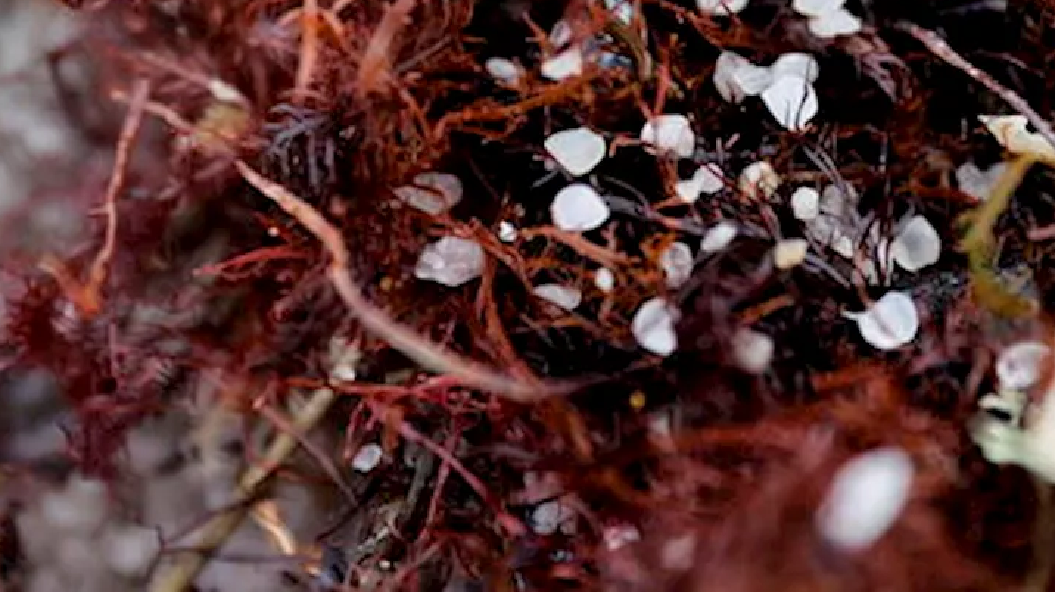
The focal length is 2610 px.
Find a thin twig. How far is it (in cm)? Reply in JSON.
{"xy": [383, 318], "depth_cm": 22.1}
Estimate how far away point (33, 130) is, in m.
0.28
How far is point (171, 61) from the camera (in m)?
0.25
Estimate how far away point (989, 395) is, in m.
0.21
